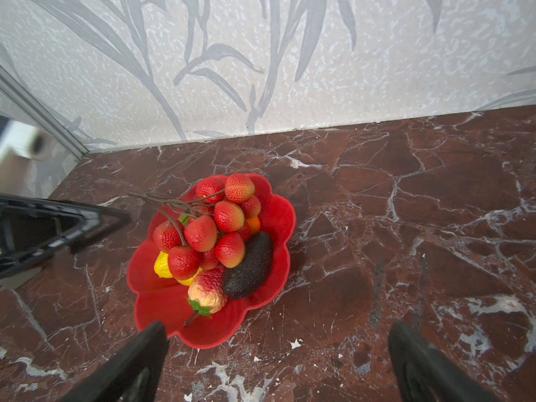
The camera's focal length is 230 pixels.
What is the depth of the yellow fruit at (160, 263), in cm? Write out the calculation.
Physical span ~ 3.3 cm
Opposite edges: (159, 254), (164, 277)
Span in the image = sqrt((164 - 159)**2 + (277 - 254)**2) = 24 px
Depth = focal length * physical span / span in the image = 230 * 3.3 / 24 = 31.6 cm
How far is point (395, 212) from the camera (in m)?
0.342
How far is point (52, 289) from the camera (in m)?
0.416
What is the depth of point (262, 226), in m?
0.372
